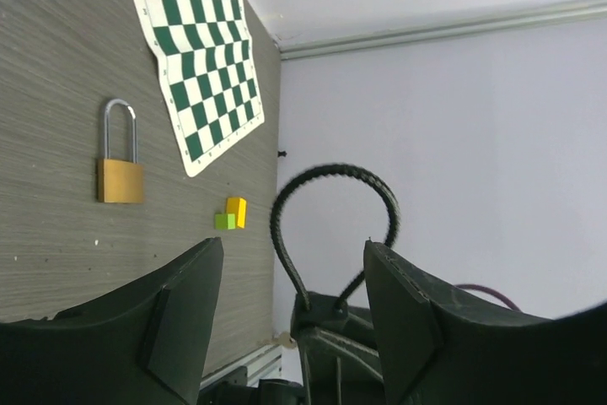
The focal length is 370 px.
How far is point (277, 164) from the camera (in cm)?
88.9
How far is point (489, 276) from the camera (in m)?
0.775
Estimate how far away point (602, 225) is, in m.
0.735
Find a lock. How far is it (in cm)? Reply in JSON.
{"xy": [120, 176], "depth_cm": 38.6}
